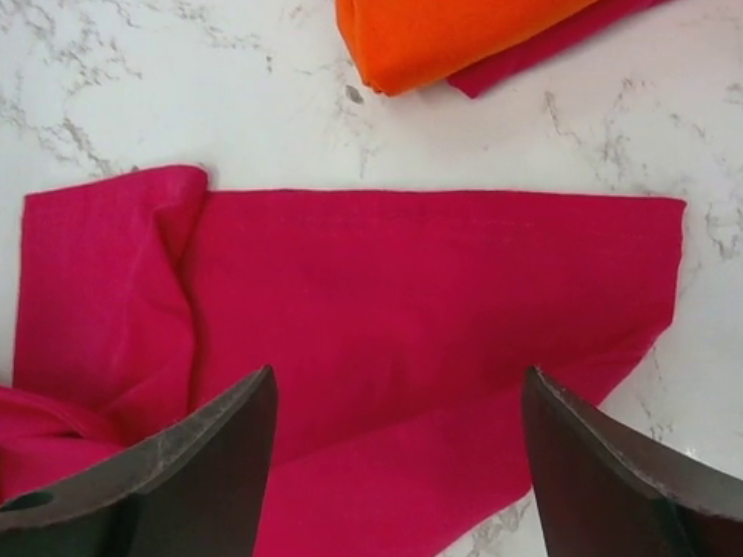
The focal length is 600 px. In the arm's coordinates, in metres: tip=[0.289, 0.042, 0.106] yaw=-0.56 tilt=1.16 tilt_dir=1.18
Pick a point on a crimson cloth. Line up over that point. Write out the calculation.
Crimson cloth: pixel (399, 313)
Where the gripper would land: (476, 412)
Error right in the picture ≈ -0.033 m
Error up in the picture ≈ 0.043 m
Picture right, in the arm's axes = (cos(yaw), sin(yaw)) = (cos(-0.56), sin(-0.56)) = (0.847, -0.531)
Picture up, in the arm's axes = (-sin(yaw), cos(yaw)) = (0.531, 0.847)
Move = error right · picture right + error up · picture up = -0.033 · (0.847, -0.531) + 0.043 · (0.531, 0.847) = (-0.005, 0.054) m
New position = tip + move = (0.289, 0.042) + (-0.005, 0.054) = (0.284, 0.096) m
Length of the move = √((-0.005)² + 0.054²) = 0.054 m
Lined up before the move (within 0.02 m)? 0.054 ≥ 0.02, so no
